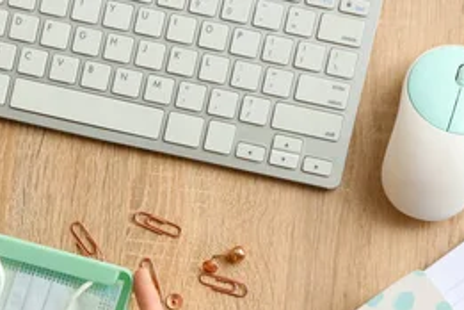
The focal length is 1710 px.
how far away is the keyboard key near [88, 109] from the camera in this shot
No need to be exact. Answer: 981 millimeters.
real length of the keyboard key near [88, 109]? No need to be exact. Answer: 86 millimeters.
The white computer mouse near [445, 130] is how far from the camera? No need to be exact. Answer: 933 millimeters.
